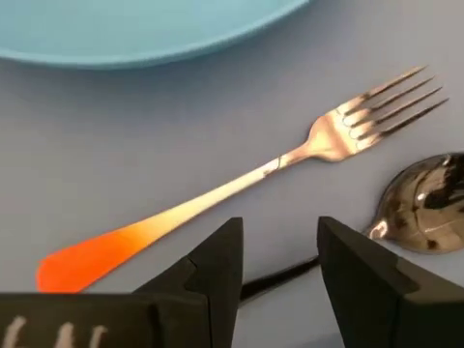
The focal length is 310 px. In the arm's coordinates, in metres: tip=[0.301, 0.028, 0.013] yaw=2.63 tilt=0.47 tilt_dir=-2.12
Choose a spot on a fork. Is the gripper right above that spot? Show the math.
Fork: at (246, 181)
Spot straight below the gripper: (273, 225)
Offset right in the image ≈ -0.012 m
Offset up in the image ≈ 0.019 m
Image right, in the arm's axes = (cos(yaw), sin(yaw)) = (cos(2.63), sin(2.63)) = (-0.872, 0.490)
Image up, in the arm's axes = (-sin(yaw), cos(yaw)) = (-0.490, -0.872)
Move = offset right × image right + offset up × image up = -0.012 × (-0.872, 0.490) + 0.019 × (-0.490, -0.872) = (0.001, -0.022) m
New position = tip + move = (0.301, 0.028) + (0.001, -0.022) = (0.302, 0.006) m
Length of the move = √(0.001² + (-0.022)²) = 0.022 m
Lined up (within 0.02 m)? 0.022 ≥ 0.02, so no
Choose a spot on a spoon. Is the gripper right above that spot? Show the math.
Spoon: at (446, 193)
Spot straight below the gripper: (273, 225)
Offset right in the image ≈ 0.069 m
Offset up in the image ≈ 0.014 m
Image right, in the arm's axes = (cos(yaw), sin(yaw)) = (cos(2.63), sin(2.63)) = (-0.872, 0.490)
Image up, in the arm's axes = (-sin(yaw), cos(yaw)) = (-0.490, -0.872)
Move = offset right × image right + offset up × image up = 0.069 × (-0.872, 0.490) + 0.014 × (-0.490, -0.872) = (-0.067, 0.022) m
New position = tip + move = (0.301, 0.028) + (-0.067, 0.022) = (0.234, 0.050) m
Length of the move = √((-0.067)² + 0.022²) = 0.071 m
Lined up (within 0.02 m)? 0.071 ≥ 0.02, so no
